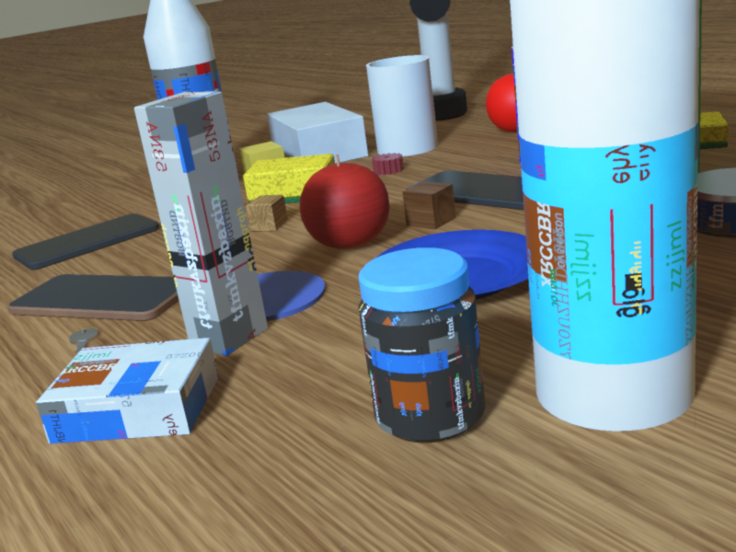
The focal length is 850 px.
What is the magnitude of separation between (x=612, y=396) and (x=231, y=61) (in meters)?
1.977

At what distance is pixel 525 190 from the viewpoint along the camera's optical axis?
442 millimetres

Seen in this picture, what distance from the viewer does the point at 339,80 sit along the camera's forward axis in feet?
5.578

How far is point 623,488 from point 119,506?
0.258 meters

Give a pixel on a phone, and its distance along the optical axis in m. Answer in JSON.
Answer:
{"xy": [98, 297], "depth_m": 0.718}

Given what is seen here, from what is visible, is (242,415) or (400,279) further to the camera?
(242,415)

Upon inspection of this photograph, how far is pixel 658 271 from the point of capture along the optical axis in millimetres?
419

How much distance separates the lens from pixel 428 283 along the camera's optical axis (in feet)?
1.409

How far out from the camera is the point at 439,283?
43.0cm

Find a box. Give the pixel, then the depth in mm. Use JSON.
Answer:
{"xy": [318, 132], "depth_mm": 1052}

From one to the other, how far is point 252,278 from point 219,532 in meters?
0.231

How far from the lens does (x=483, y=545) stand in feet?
1.259

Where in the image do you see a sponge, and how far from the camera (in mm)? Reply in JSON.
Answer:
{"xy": [283, 176], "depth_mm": 923}

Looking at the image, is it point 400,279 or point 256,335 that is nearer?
point 400,279

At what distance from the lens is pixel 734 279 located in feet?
1.989

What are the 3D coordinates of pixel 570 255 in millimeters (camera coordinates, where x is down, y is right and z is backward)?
(-10, 101, -425)

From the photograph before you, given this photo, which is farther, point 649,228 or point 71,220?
point 71,220

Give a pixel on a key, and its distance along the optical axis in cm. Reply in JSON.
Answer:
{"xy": [83, 338], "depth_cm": 65.6}

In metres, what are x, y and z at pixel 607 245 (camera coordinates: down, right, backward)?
(-0.015, 0.117, -0.414)

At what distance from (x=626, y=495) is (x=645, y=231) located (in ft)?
0.414

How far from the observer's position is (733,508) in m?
0.384
